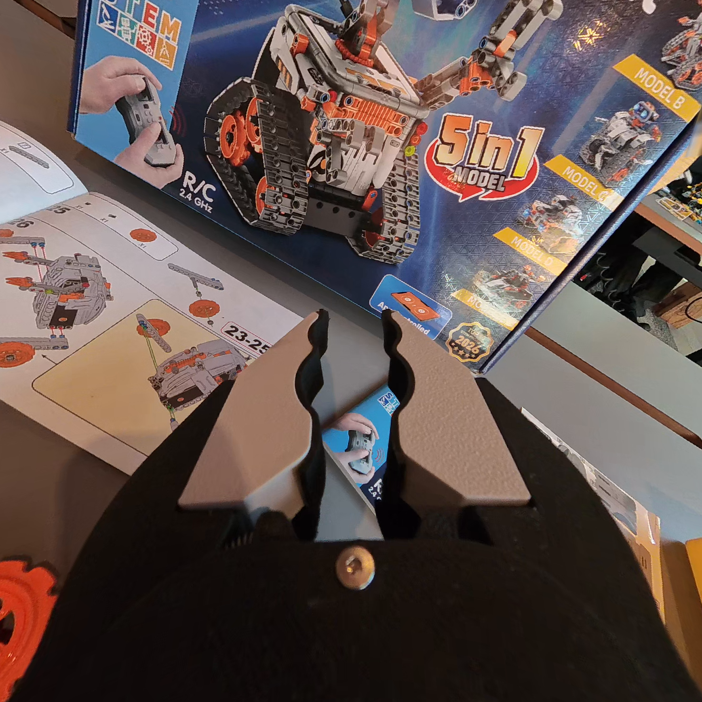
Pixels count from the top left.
the spot at 238,686 depth value = 1.6 inches
farthest of the spot at 556,530 and the spot at 414,93 = The spot at 414,93
the spot at 553,9 vs the spot at 236,422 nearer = The spot at 236,422
the spot at 83,516 depth value = 5.3 inches
range to the spot at 481,34 = 6.0 inches
Euclidean the spot at 481,34–the spot at 236,422 = 8.2 inches
